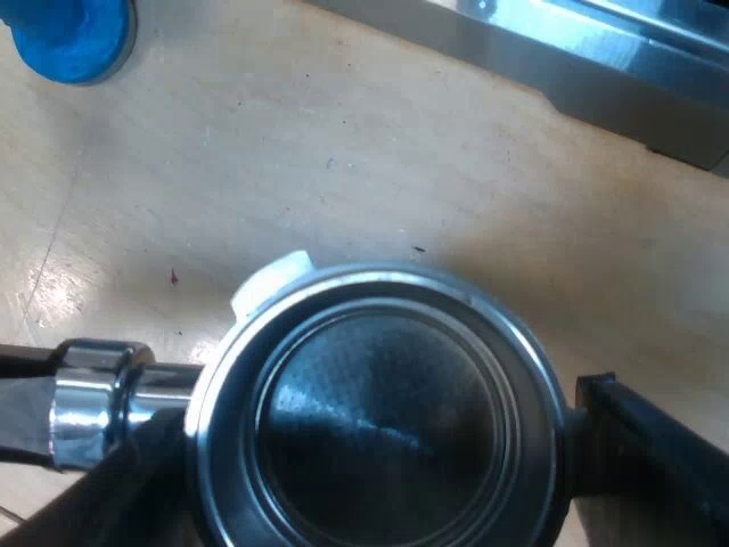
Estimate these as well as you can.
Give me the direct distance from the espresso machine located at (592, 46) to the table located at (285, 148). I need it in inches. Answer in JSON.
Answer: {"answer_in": 4.9}
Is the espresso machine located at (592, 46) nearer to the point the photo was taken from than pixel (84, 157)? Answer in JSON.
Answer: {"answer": true}
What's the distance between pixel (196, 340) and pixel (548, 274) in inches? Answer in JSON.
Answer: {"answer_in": 5.7}
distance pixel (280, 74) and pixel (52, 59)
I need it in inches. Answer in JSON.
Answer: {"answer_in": 3.6}
